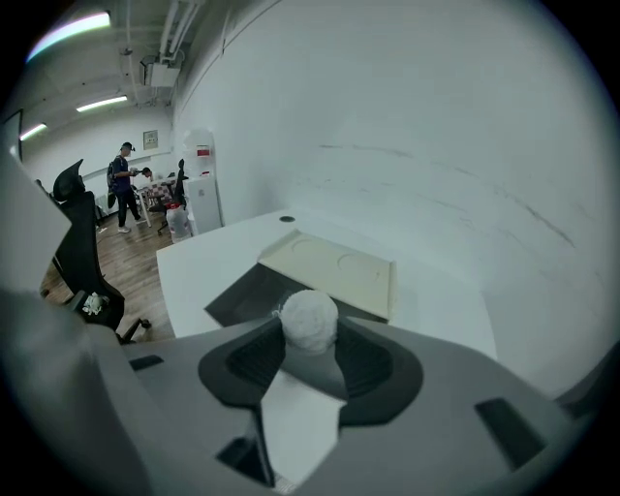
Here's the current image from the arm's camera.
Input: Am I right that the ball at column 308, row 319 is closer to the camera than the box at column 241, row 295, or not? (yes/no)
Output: Yes.
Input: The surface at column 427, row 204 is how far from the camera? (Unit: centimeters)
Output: Roughly 35.0 centimeters.
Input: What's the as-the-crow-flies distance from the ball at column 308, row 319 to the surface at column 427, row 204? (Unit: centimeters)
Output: Roughly 46.1 centimeters.
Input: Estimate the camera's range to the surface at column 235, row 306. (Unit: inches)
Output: Roughly 8.6 inches.
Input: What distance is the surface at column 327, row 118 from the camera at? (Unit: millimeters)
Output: Roughly 429 millimeters.
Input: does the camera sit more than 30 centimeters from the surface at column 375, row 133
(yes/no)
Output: Yes.
